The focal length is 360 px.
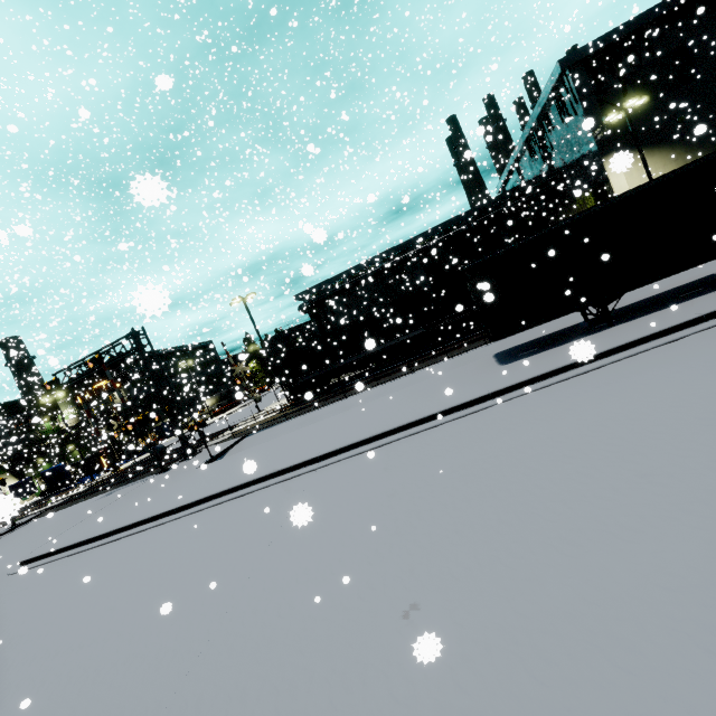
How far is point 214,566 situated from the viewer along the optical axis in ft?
24.1

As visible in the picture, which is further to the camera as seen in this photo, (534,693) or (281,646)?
(281,646)

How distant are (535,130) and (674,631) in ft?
146

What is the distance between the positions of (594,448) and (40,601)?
45.7ft

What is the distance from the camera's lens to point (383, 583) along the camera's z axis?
4777 millimetres

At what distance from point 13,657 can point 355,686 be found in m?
8.25

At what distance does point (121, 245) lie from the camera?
427 cm

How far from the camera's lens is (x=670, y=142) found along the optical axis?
2620 cm

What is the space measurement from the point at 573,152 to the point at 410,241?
647 inches

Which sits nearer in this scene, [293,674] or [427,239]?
[293,674]

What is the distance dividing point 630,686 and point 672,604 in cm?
86

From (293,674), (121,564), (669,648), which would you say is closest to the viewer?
(669,648)

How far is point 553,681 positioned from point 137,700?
506cm

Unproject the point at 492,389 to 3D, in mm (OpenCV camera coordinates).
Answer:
(3798, 898, 10086)

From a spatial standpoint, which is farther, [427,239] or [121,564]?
[427,239]

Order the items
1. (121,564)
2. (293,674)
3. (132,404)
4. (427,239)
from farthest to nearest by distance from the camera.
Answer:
1. (427,239)
2. (132,404)
3. (121,564)
4. (293,674)

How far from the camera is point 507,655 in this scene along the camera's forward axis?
321 cm

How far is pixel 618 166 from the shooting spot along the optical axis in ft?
10.3

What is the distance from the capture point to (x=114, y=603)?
301 inches

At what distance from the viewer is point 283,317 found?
1426 cm

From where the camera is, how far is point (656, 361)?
8.05m

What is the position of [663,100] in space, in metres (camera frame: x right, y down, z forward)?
(22.16, -18.67, 25.92)

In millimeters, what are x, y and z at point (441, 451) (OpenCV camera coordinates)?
(1908, 2138, 8195)
